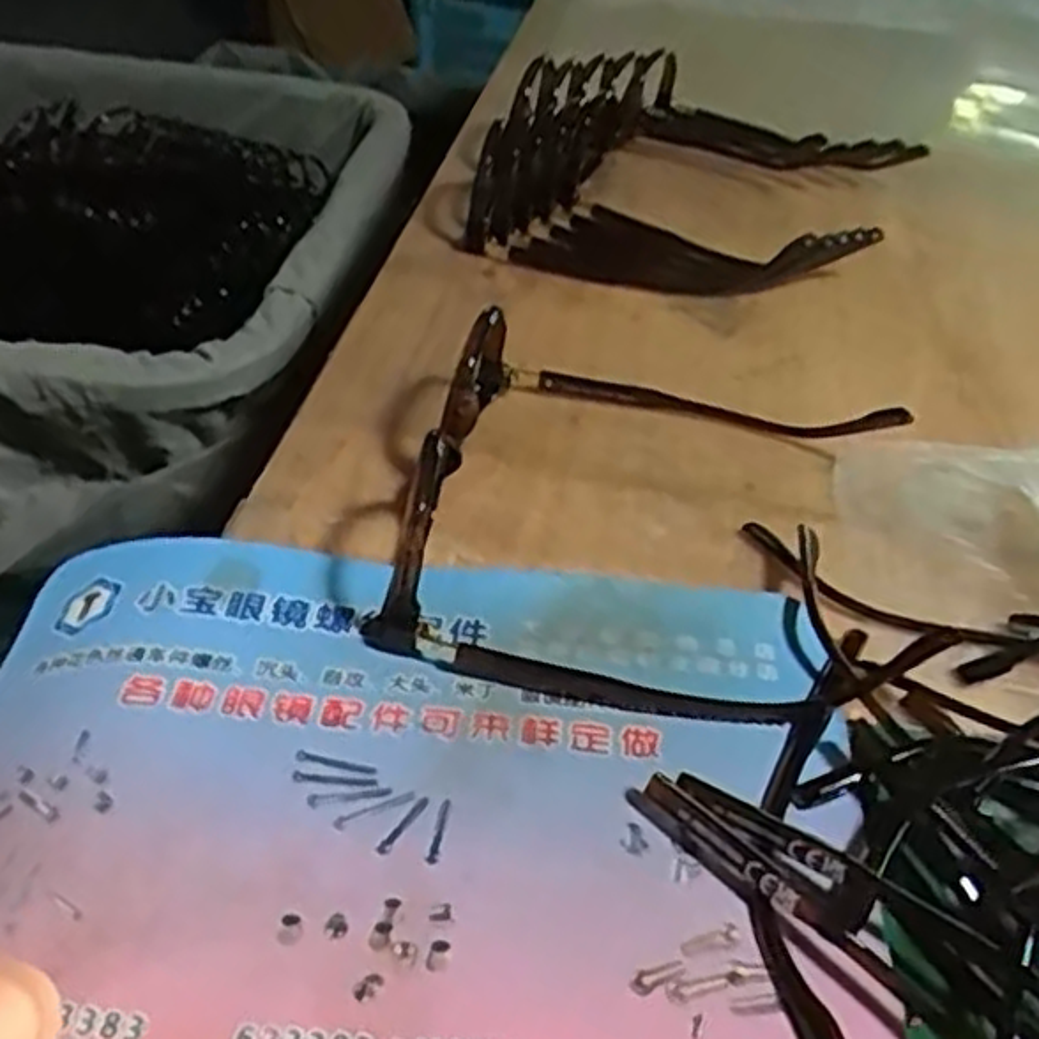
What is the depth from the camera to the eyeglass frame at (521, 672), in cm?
33.6
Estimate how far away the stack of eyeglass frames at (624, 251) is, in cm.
52.2
